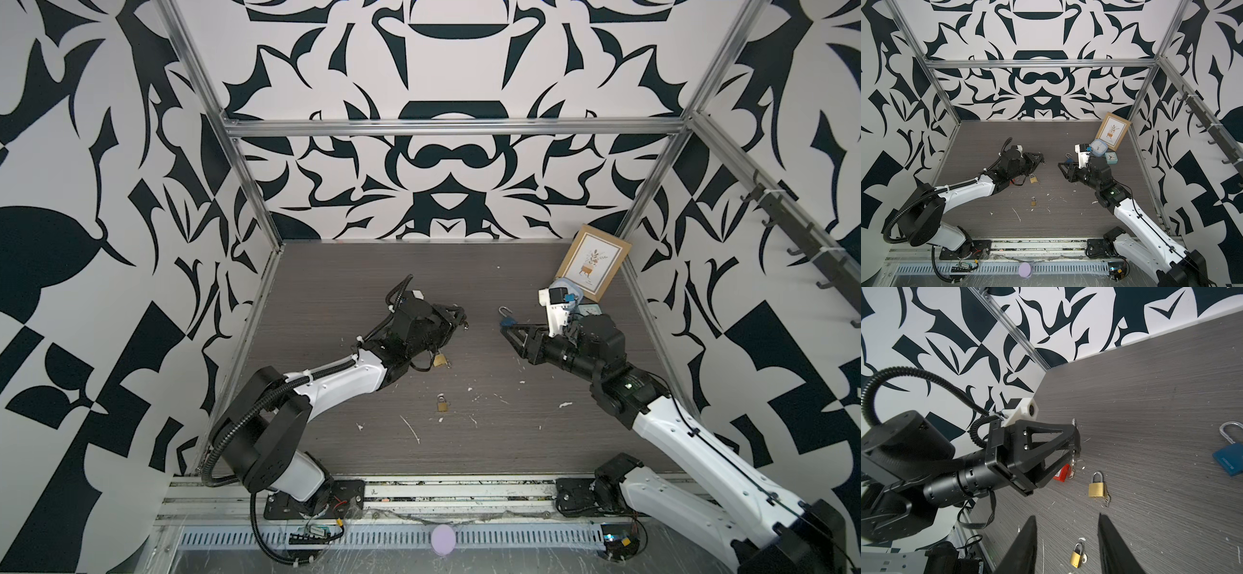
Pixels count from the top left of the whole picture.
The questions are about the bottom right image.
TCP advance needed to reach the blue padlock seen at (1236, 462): 12.2 cm
